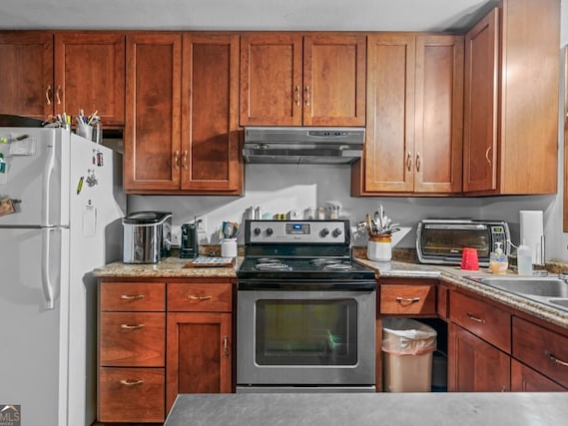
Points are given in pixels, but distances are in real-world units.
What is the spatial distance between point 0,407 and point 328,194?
7.24 ft

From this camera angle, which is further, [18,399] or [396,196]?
[396,196]

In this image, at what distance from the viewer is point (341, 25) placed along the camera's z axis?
2250 mm

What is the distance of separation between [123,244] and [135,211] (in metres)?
0.44

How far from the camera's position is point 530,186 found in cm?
201

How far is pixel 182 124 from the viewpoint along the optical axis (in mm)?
2280

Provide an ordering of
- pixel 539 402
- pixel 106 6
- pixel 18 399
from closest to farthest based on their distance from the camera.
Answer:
pixel 539 402 < pixel 18 399 < pixel 106 6

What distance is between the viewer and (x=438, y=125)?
2.33m

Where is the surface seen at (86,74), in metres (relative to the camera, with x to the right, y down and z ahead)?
(-1.25, -0.88, 2.27)

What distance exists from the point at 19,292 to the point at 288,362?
54.2 inches

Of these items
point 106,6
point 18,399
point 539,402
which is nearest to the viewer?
point 539,402

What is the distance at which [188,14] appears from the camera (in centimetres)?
213

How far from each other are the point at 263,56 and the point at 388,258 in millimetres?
1555

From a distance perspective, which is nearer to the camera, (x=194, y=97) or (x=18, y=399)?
(x=18, y=399)

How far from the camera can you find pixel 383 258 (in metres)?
2.42

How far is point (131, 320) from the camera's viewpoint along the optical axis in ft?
6.34

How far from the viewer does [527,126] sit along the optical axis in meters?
2.00

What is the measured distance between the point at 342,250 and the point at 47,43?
234 cm

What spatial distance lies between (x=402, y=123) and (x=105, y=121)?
1892 millimetres

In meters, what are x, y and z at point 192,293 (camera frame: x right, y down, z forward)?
(-0.50, 0.44, 1.94)

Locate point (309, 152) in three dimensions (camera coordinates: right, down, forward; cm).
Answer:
(16, -38, 227)

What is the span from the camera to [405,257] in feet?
8.58
